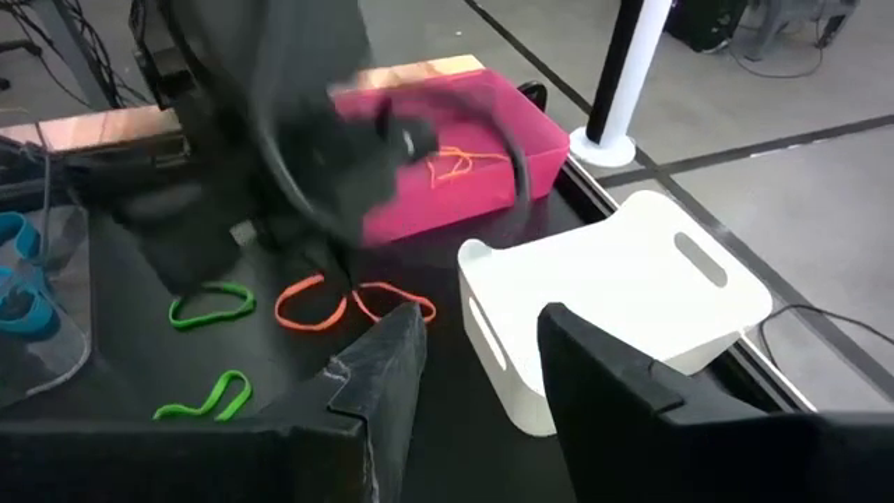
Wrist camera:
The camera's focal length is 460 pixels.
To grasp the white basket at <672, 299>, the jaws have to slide right.
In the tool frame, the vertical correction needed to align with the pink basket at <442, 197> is 0.052 m down.
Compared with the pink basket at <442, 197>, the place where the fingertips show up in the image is lower.
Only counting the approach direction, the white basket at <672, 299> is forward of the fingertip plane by 0.246 m.
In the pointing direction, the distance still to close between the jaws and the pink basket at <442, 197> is 0.328 m.
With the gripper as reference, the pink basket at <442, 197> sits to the left.
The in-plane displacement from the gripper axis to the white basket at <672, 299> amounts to 0.181 m right and 0.119 m down.
